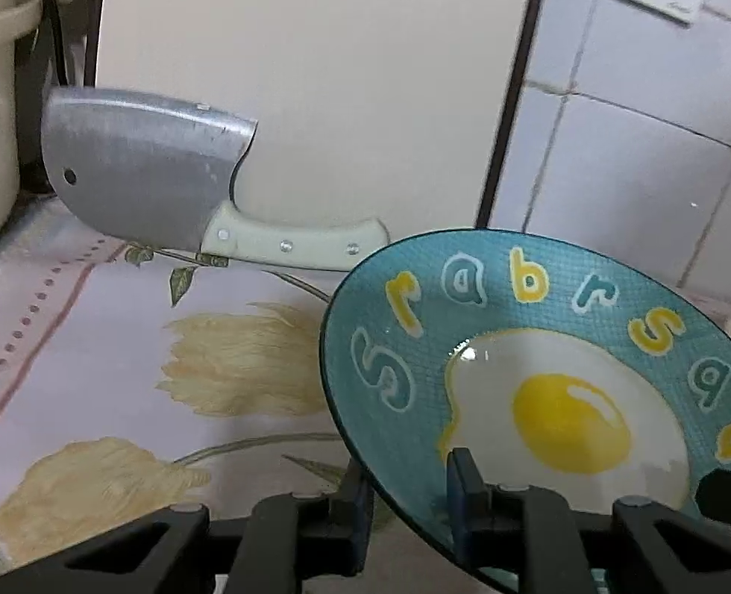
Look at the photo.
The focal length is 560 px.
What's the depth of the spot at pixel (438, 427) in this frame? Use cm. 19 cm
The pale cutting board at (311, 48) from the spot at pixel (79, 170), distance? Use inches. 7 in
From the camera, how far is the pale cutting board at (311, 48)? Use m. 0.31 m
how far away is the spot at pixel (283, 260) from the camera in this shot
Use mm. 338 mm
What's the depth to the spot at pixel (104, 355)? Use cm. 26 cm
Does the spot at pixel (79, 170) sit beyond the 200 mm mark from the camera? Yes
